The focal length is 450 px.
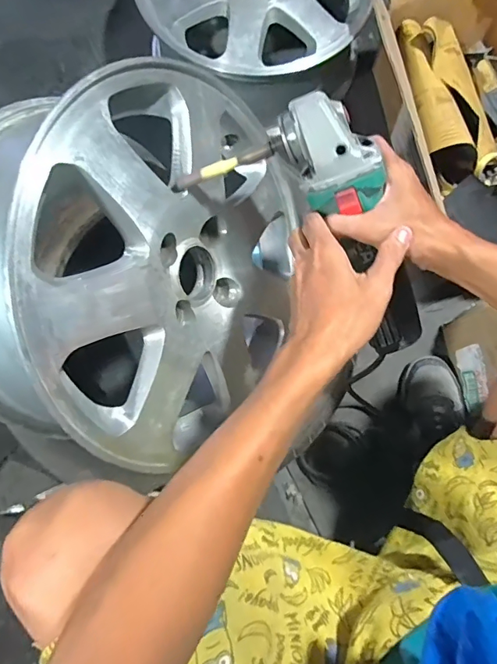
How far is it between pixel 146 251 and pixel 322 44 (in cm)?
53.2

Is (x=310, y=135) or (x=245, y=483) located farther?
(x=310, y=135)

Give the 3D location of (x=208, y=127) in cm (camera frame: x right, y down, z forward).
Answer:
(-4.2, -21.7, 47.2)

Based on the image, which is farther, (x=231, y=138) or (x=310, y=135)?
(x=231, y=138)

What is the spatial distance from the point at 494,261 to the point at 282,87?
56.7cm

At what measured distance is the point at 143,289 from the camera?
1.362ft

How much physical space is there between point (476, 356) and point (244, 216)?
0.438m

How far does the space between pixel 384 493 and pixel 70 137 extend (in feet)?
2.106

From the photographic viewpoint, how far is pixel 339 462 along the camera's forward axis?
0.737m

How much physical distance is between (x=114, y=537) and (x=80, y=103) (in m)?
0.321

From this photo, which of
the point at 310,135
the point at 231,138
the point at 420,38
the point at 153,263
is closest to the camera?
the point at 310,135

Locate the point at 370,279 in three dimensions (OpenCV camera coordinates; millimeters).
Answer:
(99, -43, 361)

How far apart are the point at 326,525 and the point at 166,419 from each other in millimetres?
412

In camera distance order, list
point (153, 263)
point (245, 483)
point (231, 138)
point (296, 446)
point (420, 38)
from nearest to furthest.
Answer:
point (245, 483), point (153, 263), point (231, 138), point (296, 446), point (420, 38)

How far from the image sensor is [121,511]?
1.066 ft

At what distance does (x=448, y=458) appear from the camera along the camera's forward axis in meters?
0.514

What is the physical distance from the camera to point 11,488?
2.562 ft

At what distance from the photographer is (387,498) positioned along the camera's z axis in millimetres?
708

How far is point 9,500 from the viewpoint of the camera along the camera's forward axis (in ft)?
2.551

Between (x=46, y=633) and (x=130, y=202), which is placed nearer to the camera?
(x=46, y=633)

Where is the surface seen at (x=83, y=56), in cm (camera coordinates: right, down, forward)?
(-32.8, -54.7, 88.5)

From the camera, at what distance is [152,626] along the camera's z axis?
0.256 m

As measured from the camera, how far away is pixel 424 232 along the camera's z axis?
0.383 m
